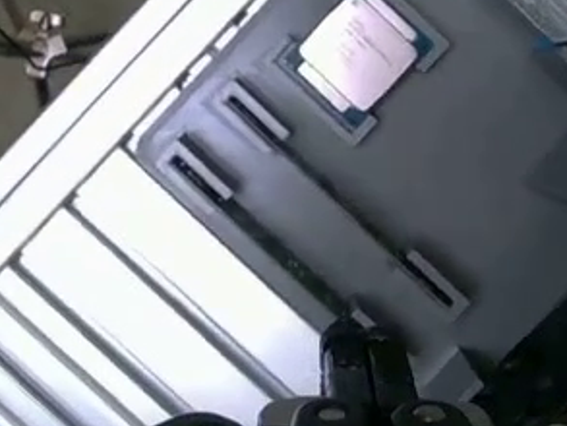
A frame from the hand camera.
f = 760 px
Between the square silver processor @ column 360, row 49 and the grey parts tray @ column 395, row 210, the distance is 0.076 meters.
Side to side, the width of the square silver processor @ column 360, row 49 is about 0.048 meters.
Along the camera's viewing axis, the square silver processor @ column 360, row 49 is 0.339 meters out.
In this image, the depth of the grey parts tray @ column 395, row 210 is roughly 0.354 meters.
